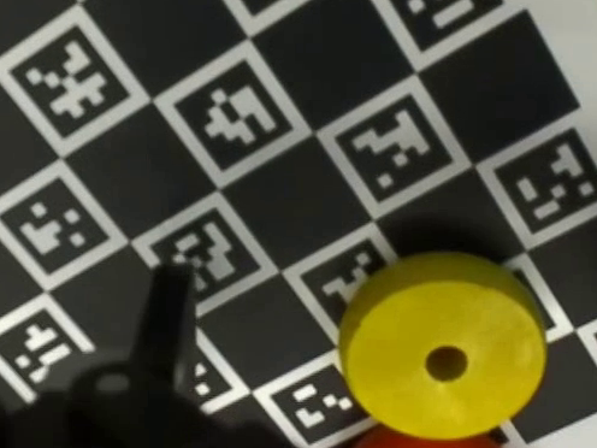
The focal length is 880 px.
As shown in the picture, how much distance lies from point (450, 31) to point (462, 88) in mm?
10

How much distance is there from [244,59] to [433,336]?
0.059m

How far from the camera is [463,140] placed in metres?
0.152

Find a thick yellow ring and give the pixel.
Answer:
(421, 319)

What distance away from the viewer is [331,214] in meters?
0.159

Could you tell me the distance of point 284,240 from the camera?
0.161m

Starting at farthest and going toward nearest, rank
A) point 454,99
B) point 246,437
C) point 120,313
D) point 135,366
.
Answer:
point 120,313 → point 454,99 → point 135,366 → point 246,437

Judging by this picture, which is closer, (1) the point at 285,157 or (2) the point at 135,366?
(2) the point at 135,366

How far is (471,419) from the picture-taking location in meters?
0.167

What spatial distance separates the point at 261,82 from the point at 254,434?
68 mm

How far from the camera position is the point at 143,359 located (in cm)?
12.4

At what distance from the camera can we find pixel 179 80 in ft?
0.483

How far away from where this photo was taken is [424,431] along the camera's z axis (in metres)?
0.168

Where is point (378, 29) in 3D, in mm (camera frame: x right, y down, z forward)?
(13, -32, 143)

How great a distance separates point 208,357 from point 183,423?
68mm

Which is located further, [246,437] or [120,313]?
[120,313]

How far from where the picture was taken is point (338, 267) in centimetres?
16.4

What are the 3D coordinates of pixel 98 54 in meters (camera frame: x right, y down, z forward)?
(-0.034, -0.028, 0.145)
